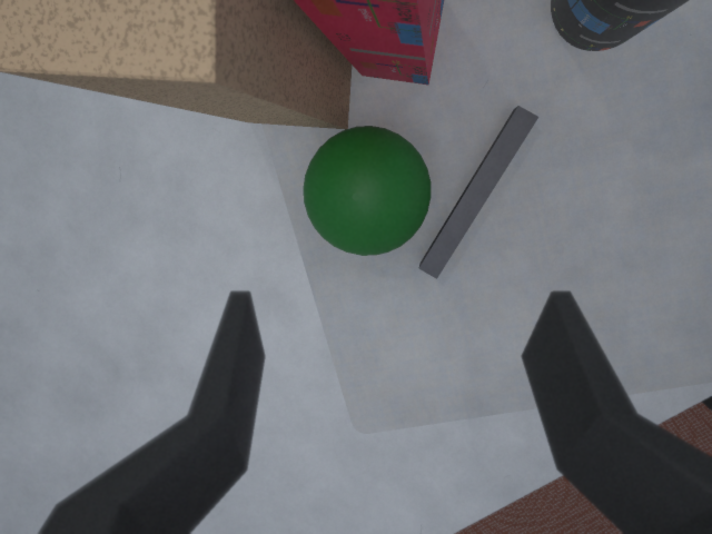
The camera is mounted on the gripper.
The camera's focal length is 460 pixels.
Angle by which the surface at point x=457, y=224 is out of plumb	90 deg
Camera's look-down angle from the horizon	74 deg
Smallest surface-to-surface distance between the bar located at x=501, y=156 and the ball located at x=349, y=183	0.017 meters
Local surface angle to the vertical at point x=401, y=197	53 deg
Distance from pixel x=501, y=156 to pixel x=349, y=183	0.098 meters
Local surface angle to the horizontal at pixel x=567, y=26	90 deg
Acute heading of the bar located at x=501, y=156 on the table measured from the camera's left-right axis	61 deg
